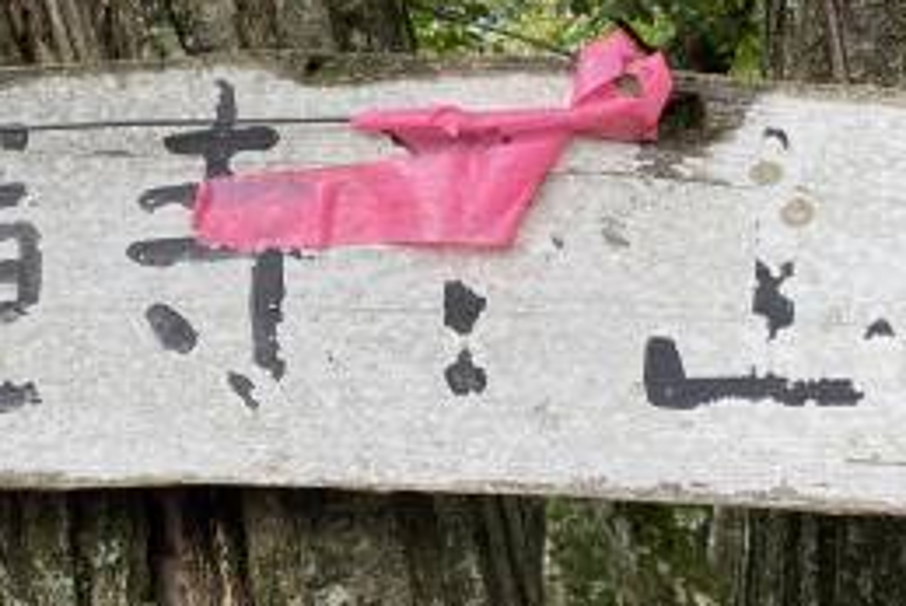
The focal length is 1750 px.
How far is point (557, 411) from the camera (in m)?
0.622
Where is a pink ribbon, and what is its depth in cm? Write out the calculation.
Pixel: (442, 166)
Opposite edges: (201, 239), (669, 89)
Size in the image = √((669 − 201)² + (239 − 89)²) = 491 px
True size ≈ 17.6 cm
Distance from the camera = focal length × true size ÷ size in the image = 1750 × 17.6 ÷ 491 = 62.7 cm
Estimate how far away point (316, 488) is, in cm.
64.1
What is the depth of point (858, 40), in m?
0.701
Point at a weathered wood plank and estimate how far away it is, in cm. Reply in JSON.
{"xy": [309, 366], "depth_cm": 63.3}
